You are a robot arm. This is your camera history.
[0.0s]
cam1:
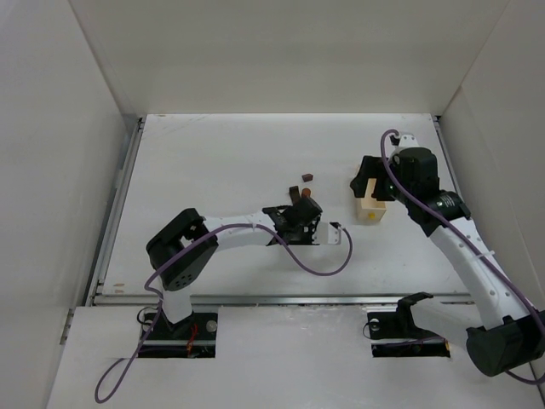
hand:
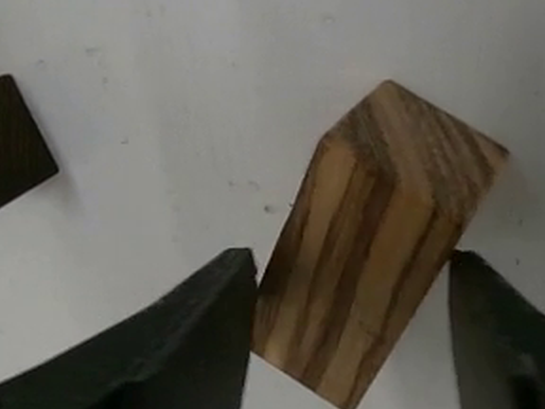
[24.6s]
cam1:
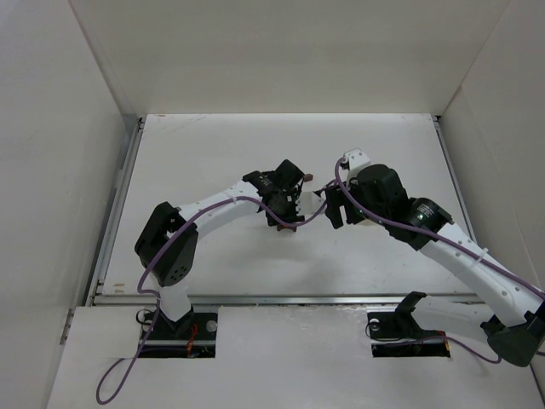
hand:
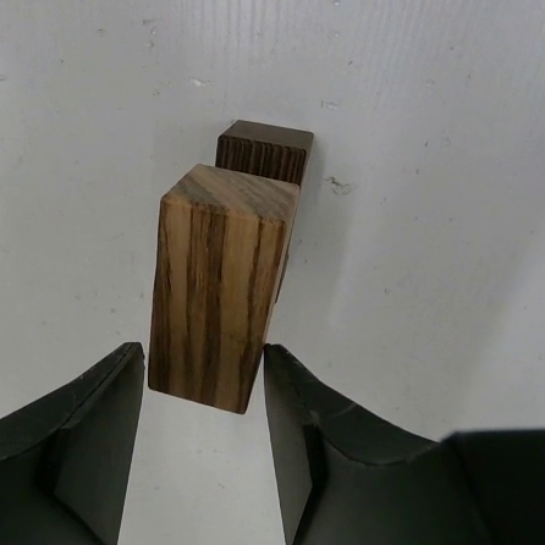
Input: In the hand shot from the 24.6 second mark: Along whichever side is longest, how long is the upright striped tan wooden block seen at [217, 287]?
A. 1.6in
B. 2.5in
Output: B
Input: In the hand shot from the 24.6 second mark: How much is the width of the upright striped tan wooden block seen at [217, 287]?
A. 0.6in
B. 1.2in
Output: B
